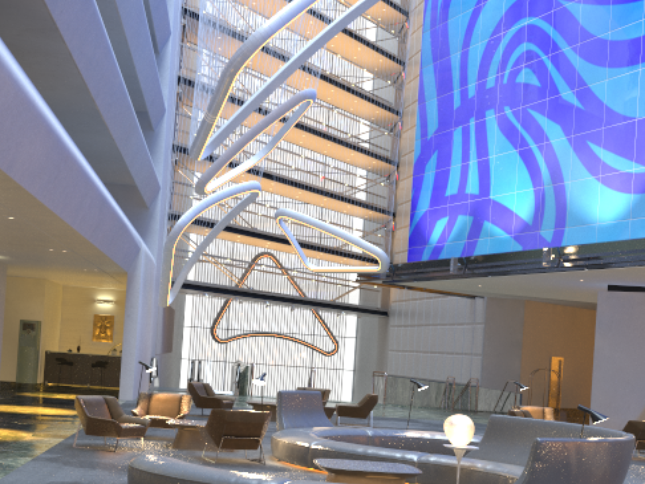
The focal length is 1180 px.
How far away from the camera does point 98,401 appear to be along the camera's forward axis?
57.0 ft

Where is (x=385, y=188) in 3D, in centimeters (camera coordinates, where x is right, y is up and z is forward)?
(316, 265, 6036)

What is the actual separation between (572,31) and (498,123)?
4.23 metres

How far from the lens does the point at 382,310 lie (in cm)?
6013

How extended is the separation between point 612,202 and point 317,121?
24560 millimetres

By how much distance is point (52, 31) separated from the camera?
1987 centimetres

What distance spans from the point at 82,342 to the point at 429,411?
13354 mm

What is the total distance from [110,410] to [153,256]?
844 inches

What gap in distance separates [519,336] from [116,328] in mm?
15848

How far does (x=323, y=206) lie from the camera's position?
58474 mm

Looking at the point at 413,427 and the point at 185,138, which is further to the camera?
the point at 185,138

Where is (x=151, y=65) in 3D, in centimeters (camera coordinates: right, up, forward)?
(-466, 479, 3228)

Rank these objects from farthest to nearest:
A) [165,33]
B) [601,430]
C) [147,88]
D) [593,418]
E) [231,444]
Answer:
[165,33], [147,88], [231,444], [601,430], [593,418]

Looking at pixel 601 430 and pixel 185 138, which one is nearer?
pixel 601 430

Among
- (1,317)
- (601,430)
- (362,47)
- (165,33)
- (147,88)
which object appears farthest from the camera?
(362,47)

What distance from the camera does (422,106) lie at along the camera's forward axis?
42.1 metres

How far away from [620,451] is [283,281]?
132 ft

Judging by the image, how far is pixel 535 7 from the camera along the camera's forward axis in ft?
118

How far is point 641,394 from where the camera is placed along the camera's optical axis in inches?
1296

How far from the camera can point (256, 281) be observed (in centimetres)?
4967

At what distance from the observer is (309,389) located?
94.0ft

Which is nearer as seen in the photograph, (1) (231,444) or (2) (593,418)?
(2) (593,418)

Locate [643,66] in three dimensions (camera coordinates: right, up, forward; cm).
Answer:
(806, 438, 3072)
